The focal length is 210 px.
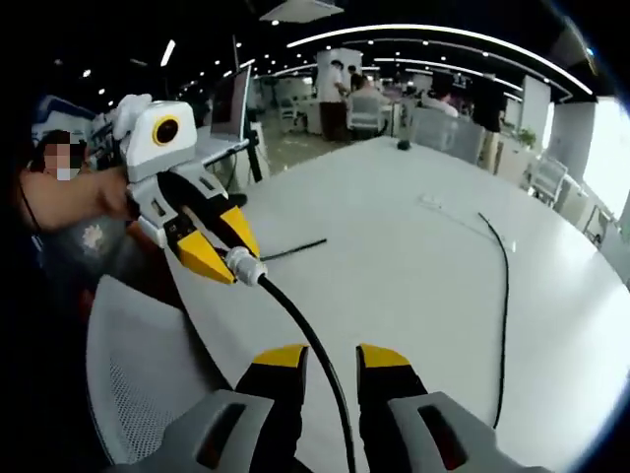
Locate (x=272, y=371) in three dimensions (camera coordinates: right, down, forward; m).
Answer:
(-0.022, 0.053, 0.074)

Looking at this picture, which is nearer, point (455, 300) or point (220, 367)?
point (220, 367)

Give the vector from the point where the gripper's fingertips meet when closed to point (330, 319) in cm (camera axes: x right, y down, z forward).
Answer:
(0.5, 4.9, 16.6)

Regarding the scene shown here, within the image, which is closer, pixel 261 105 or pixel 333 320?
pixel 333 320

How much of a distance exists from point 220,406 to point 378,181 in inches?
25.34

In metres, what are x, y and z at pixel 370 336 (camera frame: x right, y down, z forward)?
(0.066, 0.129, 0.268)

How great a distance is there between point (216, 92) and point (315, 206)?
64.4cm

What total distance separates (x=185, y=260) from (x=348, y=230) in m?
0.352

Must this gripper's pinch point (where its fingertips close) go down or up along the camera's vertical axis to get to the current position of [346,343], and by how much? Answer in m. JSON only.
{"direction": "down", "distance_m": 0.074}

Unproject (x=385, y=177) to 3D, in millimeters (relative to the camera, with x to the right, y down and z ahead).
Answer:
(197, -213, 625)

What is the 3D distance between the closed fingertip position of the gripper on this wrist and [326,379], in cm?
14.9

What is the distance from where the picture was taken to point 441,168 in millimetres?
716

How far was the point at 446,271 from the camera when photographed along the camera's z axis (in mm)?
342

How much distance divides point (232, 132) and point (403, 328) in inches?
26.29

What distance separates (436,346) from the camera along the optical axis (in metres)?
0.243

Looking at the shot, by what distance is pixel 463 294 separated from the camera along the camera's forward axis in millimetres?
302

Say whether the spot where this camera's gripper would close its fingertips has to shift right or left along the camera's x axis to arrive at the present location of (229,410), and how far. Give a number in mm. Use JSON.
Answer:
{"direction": "left", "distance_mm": 34}

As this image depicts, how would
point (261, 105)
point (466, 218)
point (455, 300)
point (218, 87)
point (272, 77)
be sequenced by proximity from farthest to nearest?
point (261, 105)
point (272, 77)
point (218, 87)
point (466, 218)
point (455, 300)

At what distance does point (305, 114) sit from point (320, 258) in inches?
173.89

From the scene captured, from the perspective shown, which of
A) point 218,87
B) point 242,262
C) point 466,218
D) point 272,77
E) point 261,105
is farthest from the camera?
point 261,105

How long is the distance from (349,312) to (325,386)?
0.117m

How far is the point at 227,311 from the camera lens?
301mm

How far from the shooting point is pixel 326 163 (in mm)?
733

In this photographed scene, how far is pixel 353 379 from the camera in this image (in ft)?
0.732

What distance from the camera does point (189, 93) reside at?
10.257ft

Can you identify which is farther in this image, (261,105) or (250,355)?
(261,105)

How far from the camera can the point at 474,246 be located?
15.12 inches
